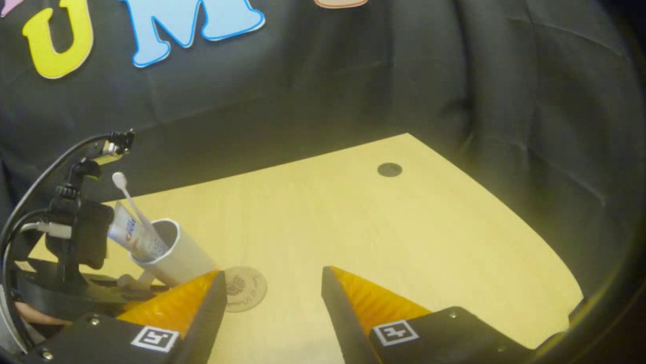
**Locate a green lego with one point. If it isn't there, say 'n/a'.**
n/a

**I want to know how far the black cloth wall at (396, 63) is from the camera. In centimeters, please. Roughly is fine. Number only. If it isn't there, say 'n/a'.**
62

